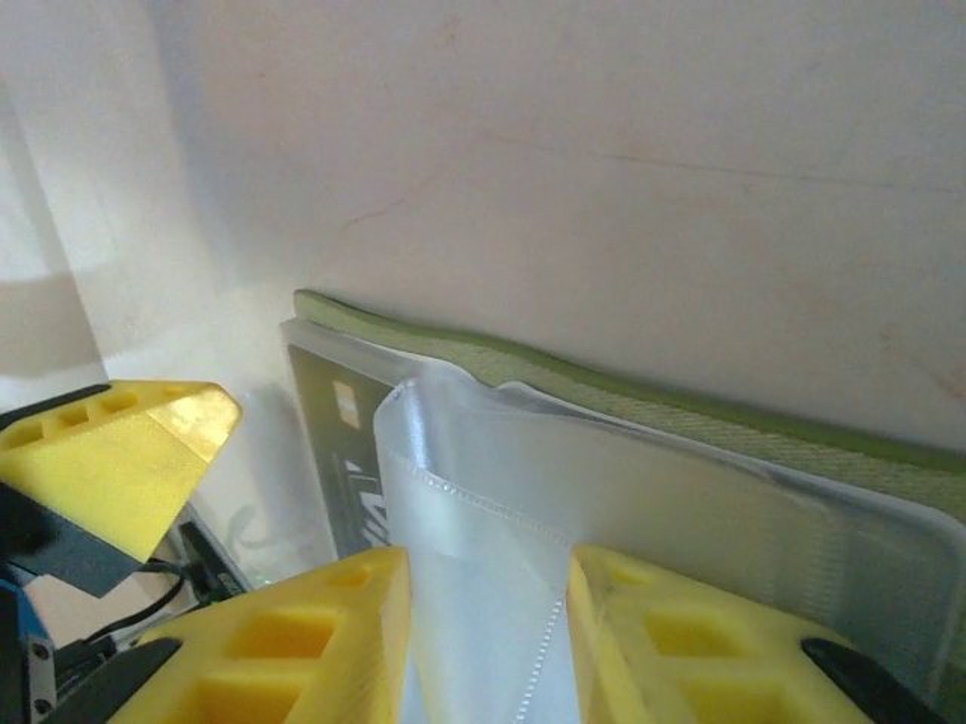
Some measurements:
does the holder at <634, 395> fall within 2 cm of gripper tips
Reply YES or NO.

NO

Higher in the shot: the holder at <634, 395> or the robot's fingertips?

the holder at <634, 395>

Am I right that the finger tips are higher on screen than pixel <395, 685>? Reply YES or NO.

YES

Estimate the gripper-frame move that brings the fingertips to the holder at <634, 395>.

right by 2.1 cm, up by 2.9 cm, forward by 0.6 cm

